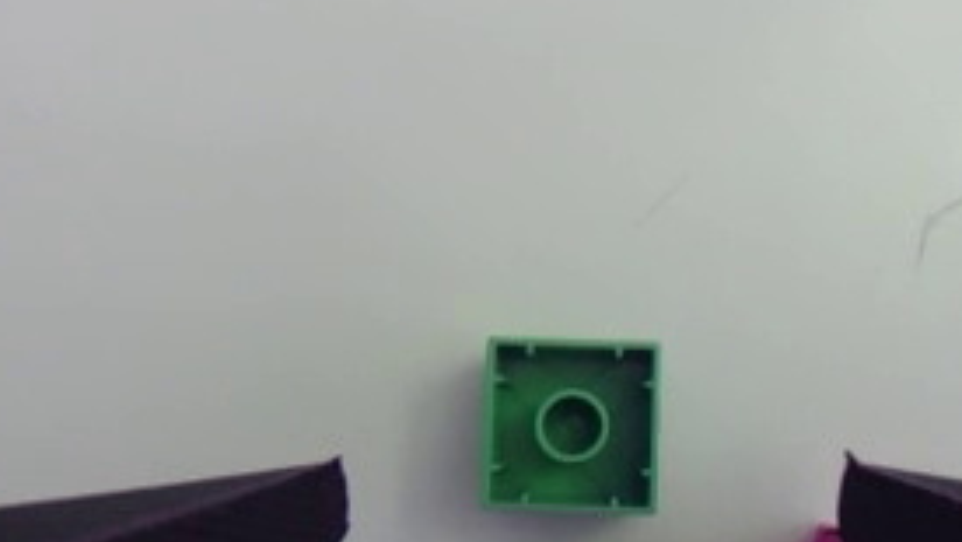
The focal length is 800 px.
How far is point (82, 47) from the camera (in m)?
0.18
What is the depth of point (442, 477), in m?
0.16
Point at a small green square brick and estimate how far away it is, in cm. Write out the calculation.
Position in the image: (571, 389)
Endpoints: (484, 424), (655, 424)
Apparent size = 655 − 484 = 171 px
Actual size ≈ 3.2 cm
Distance from the camera = focal length × actual size ÷ apparent size = 800 × 3.2 ÷ 171 = 15.0 cm
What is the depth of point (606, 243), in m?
0.17
